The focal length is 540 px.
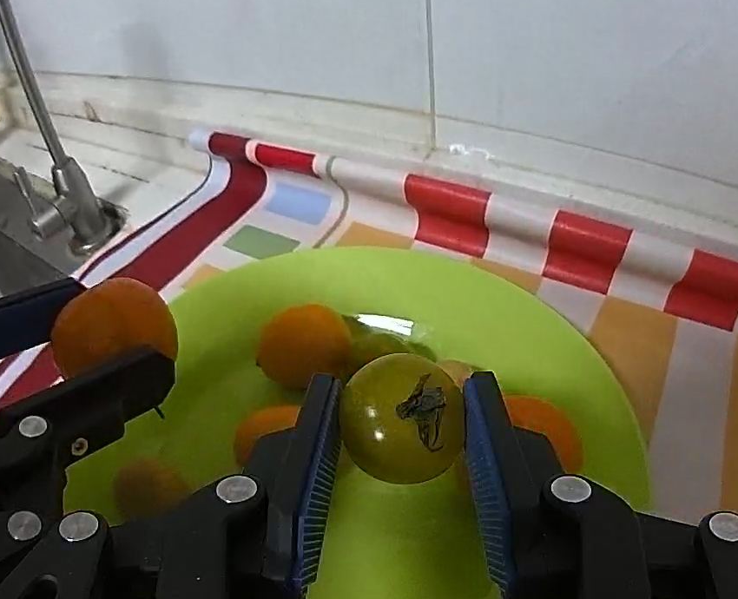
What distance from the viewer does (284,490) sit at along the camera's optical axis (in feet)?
0.261

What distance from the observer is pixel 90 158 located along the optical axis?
400 mm

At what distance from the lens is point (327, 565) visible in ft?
0.545

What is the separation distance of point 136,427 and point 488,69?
217 mm

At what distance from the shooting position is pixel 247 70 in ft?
0.968

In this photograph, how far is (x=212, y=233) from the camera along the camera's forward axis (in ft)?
1.002

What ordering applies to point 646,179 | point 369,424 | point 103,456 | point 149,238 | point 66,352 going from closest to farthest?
point 369,424 → point 66,352 → point 103,456 → point 646,179 → point 149,238

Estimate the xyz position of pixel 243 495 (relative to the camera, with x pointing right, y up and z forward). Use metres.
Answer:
(-0.019, -0.030, 0.077)

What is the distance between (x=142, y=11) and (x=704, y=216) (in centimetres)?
36.0

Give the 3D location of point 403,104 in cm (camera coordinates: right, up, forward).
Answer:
(1.7, 9.8, 25.8)

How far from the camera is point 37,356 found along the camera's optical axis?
0.798 feet

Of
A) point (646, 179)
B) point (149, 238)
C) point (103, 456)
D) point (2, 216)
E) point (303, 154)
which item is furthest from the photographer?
point (2, 216)

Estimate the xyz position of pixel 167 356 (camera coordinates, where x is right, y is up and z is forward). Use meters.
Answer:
(-0.058, -0.017, 0.145)

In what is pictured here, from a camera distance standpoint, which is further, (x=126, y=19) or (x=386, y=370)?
(x=126, y=19)

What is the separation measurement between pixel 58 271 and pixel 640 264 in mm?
356

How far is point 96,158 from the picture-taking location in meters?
0.397

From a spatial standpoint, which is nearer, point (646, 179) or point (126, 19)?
point (646, 179)

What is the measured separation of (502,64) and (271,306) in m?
0.150

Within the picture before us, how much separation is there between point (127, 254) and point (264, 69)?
0.446ft

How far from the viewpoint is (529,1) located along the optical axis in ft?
0.618

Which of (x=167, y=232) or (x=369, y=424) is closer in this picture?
(x=369, y=424)

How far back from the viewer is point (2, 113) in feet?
1.655

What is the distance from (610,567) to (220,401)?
0.597 ft
